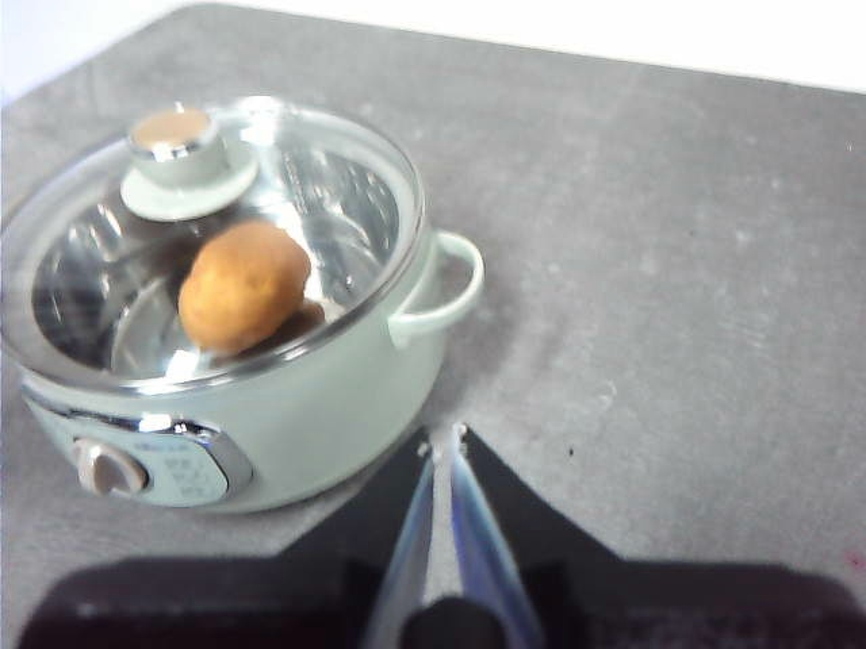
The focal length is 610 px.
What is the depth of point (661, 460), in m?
0.374
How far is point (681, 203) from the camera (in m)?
0.536
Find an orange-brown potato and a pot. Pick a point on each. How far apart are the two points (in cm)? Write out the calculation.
Orange-brown potato: at (241, 290), depth ≈ 35.3 cm
Pot: at (160, 422), depth ≈ 27.8 cm
Difference across the image ≈ 6.5 cm
Depth difference = 35.3 - 27.8 = 7.5 cm
Distance = √(difference across the image² + depth difference²) = √(6.5² + 7.5²) = 9.9 cm
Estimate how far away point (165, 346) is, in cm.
40.9
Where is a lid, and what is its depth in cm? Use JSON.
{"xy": [95, 269], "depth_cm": 37.8}
